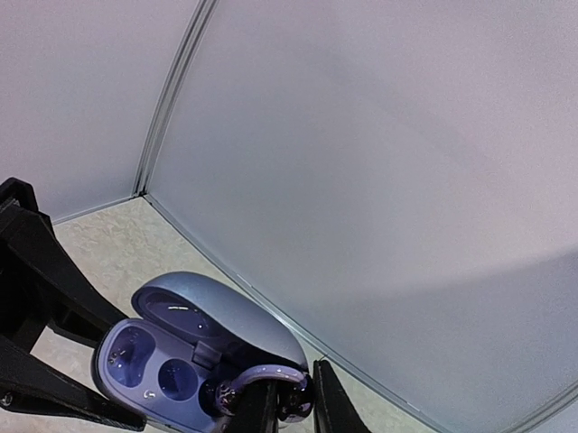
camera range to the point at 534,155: 39 cm
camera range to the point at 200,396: 8 cm
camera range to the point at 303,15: 49 cm
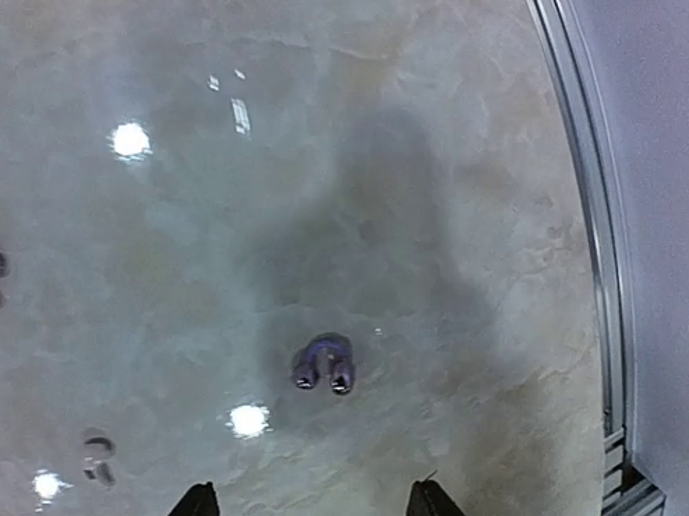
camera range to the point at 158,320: 21 cm
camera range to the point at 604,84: 25 cm
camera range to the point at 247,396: 22 cm
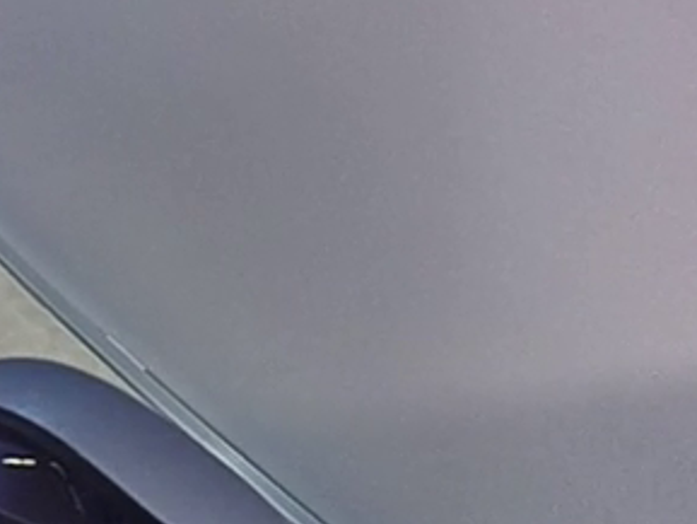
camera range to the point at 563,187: 53 cm
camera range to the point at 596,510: 60 cm
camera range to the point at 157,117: 61 cm
